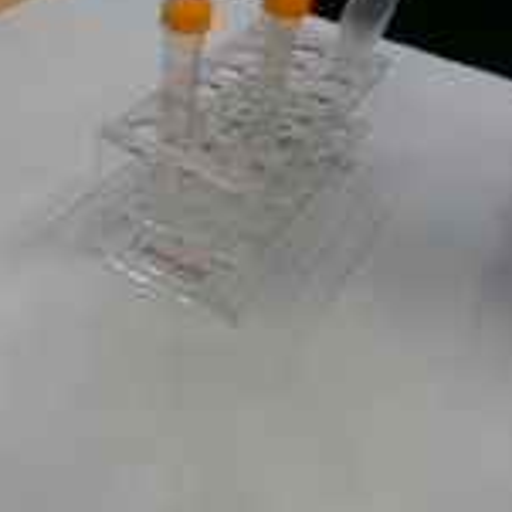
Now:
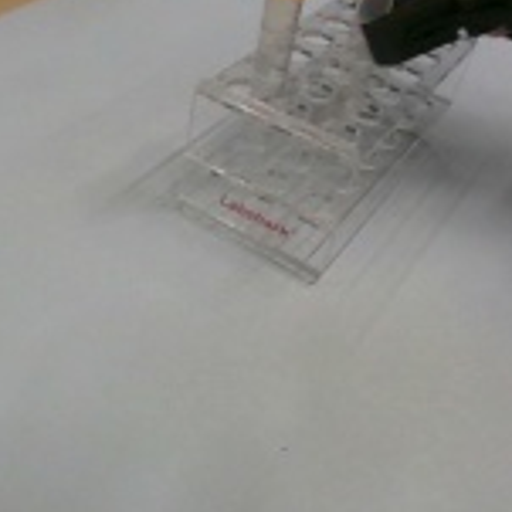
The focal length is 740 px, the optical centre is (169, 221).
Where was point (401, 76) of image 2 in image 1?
[311, 105]
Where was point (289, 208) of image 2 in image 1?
[204, 249]
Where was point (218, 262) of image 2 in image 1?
[135, 308]
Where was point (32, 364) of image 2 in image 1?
out of view
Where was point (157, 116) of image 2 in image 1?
[73, 155]
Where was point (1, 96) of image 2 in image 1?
out of view
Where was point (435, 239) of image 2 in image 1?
[357, 268]
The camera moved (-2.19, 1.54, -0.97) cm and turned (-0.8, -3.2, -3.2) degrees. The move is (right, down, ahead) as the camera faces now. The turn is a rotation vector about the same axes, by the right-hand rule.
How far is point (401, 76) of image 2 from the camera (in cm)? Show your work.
In image 1: (311, 105)
Lens distortion: small
With the camera's turn undone = (311, 105) rotated by (0.8, 3.2, 3.2) degrees = (361, 102)
Parallax in x = 361 − 401 = -40 px
Pixels from centre = 361 − 169 = 192 px
Depth = (focal length × move right − pixels from centre × move ahead) / parallax = (740 × (-2.19) − 192 × (-0.97)) / (-40) = (-1620.6 − (-186.24)) / (-40) = -1434.36 / (-40) = 35.9 cm
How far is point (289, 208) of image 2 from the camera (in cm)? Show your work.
In image 1: (204, 249)
Lens distortion: small
With the camera's turn undone = (204, 249) rotated by (0.8, 3.2, 3.2) degrees = (244, 242)
Parallax in x = 244 − 289 = -45 px
Pixels from centre = 244 − 169 = 75 px
Depth = (focal length × move right − pixels from centre × move ahead) / parallax = (740 × (-2.19) − 75 × (-0.97)) / (-45) = (-1620.6 − (-72.75)) / (-45) = -1547.85 / (-45) = 34.4 cm
